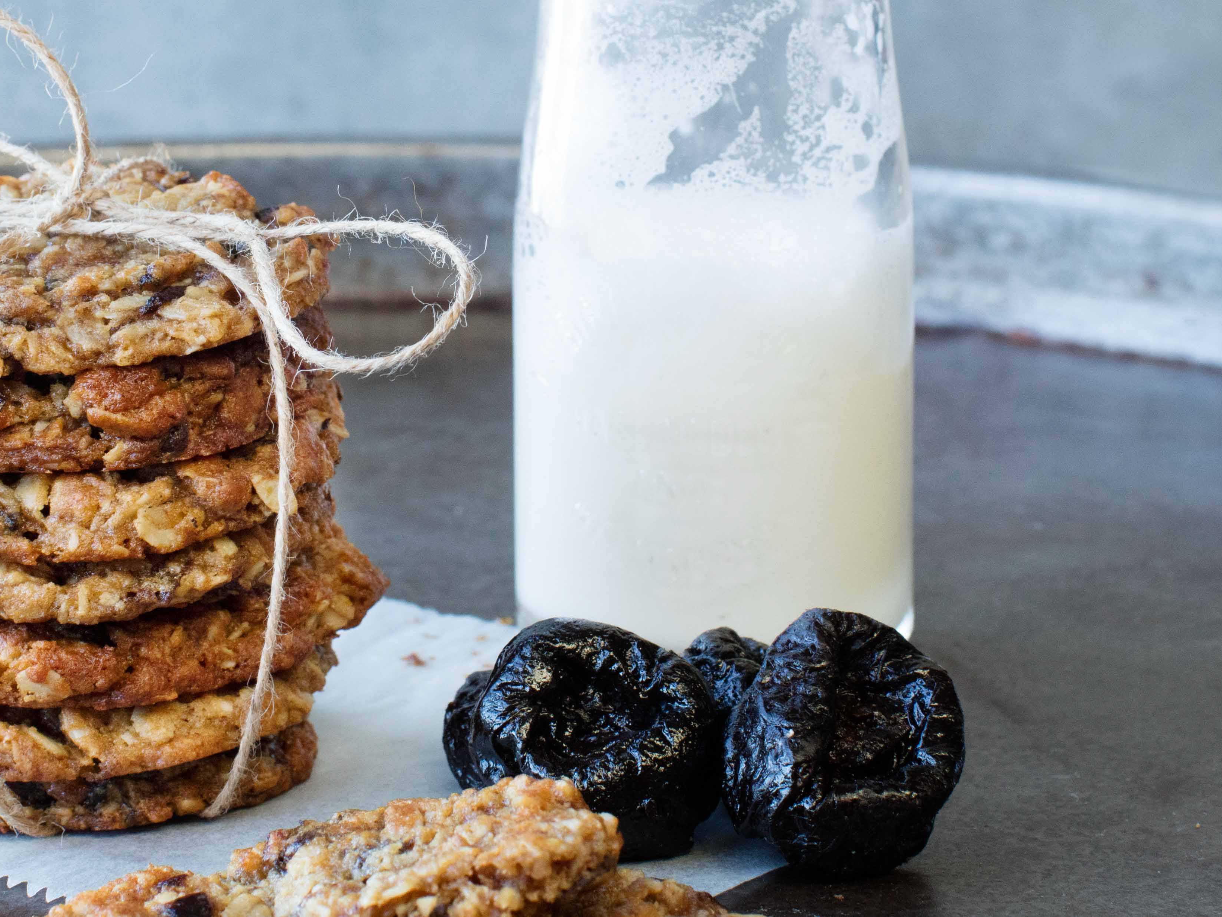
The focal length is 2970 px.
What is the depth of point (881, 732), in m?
0.374
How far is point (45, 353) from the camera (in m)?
0.361
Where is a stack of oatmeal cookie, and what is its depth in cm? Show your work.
Location: (74, 515)
Edge pixels: (68, 827), (98, 180)
Span in pixels = √((98 − 68)² + (827 − 180)²) = 648 px
Actual span ≈ 8.1 cm
Depth = focal length × actual span ÷ span in pixels = 2970 × 8.1 ÷ 648 = 37.1 cm
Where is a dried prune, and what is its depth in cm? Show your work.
Location: (597, 727)
Edge pixels: (465, 680), (717, 774)
Span in pixels = √((717 − 465)² + (774 − 680)²) = 269 px
Actual span ≈ 3.5 cm
Depth = focal length × actual span ÷ span in pixels = 2970 × 3.5 ÷ 269 = 38.6 cm
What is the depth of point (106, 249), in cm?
37.4
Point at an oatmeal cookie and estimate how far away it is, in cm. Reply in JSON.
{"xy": [116, 648], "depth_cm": 37.5}
